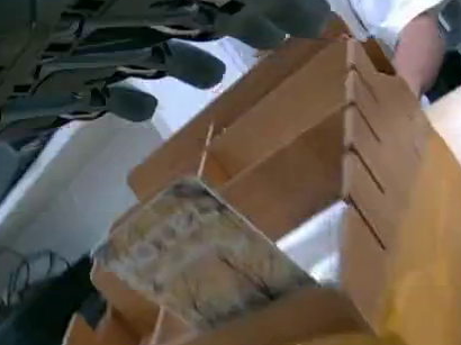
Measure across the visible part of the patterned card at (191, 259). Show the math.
True size ≈ 4.8 cm
Opposite edges: (131, 207), (248, 309)
Size in pixels = √((248 − 131)² + (309 − 207)²) = 155 px
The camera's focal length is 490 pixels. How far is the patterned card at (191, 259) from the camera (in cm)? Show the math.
Distance = focal length × true size / size in pixels = 490 × 4.8 / 155 = 15.2 cm
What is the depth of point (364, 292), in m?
0.13
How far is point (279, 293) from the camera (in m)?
0.14
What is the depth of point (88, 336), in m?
0.27
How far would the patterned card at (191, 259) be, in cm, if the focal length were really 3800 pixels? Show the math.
Distance = focal length × true size / size in pixels = 3800 × 4.8 / 155 = 117.7 cm
